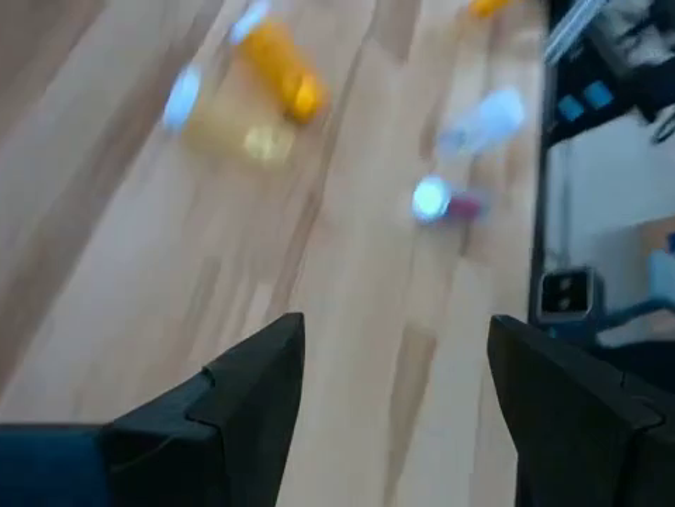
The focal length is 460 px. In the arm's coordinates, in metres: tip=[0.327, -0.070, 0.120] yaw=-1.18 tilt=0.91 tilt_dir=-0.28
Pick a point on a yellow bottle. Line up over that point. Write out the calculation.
Yellow bottle: at (259, 35)
Going straight down, the gripper lands at: (201, 372)
Error right in the picture ≈ 0.002 m
Error up in the picture ≈ 0.179 m
Picture right, in the arm's axes = (cos(yaw), sin(yaw)) = (cos(-1.18), sin(-1.18)) = (0.381, -0.925)
Picture up, in the arm's axes = (-sin(yaw), cos(yaw)) = (0.925, 0.381)
Move = error right × picture right + error up × picture up = 0.002 × (0.381, -0.925) + 0.179 × (0.925, 0.381) = (0.166, 0.066) m
New position = tip + move = (0.327, -0.070) + (0.166, 0.066) = (0.493, -0.004) m
Distance to move = √(0.166² + 0.066²) = 0.179 m
Lined up before moving (within 0.02 m)? 0.179 ≥ 0.02, so no
